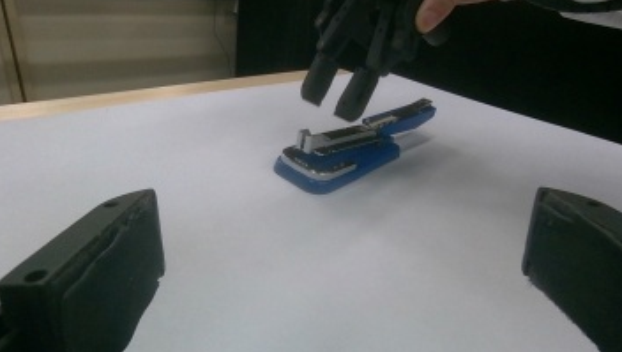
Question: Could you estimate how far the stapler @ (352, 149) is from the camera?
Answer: ~34.2 centimetres

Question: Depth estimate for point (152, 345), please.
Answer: ~16.9 centimetres

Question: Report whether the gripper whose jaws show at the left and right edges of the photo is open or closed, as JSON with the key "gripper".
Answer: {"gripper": "open"}

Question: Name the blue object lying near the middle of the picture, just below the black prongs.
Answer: It is a stapler.

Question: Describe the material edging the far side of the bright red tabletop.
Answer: The tabletop is white rather than red, and its far edge has a strip that looks like light wood.

